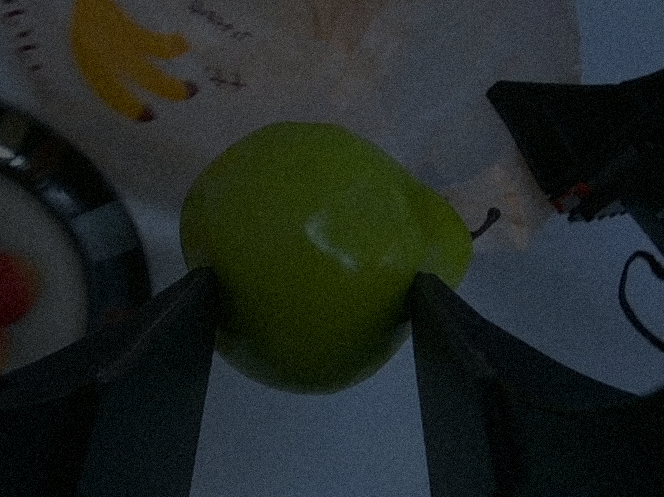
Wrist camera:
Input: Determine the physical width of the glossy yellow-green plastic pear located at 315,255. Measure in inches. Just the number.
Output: 2.8
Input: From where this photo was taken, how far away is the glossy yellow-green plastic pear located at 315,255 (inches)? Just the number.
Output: 5.2
